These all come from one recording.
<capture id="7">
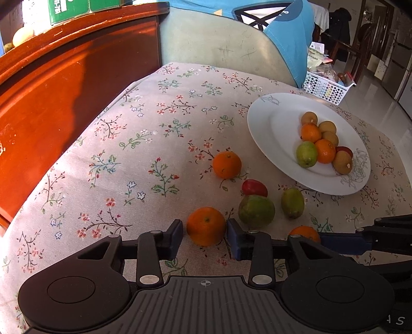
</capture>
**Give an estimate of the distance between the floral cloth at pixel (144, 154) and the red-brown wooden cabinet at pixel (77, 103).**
Roughly 14.6 centimeters.

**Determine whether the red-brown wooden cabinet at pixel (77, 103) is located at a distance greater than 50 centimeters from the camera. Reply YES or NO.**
NO.

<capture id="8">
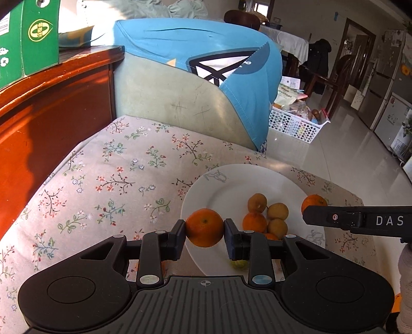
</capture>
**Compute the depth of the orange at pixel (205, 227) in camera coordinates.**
Roughly 14.4 centimeters.

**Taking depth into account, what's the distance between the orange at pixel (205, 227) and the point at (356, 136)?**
Roughly 235.2 centimeters.

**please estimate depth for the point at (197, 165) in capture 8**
Roughly 31.3 centimeters.

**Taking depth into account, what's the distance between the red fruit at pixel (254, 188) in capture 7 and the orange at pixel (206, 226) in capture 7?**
Roughly 6.7 centimeters.

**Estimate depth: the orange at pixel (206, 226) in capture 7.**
Roughly 14.5 centimeters.

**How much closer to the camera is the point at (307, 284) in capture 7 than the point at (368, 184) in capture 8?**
98.9 centimeters.

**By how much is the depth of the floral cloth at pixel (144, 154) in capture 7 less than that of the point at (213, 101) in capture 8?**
9.9 centimeters.

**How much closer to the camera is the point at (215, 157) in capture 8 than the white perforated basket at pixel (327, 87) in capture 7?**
63.5 centimeters.

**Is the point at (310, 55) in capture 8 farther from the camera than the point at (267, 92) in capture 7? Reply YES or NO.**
YES.

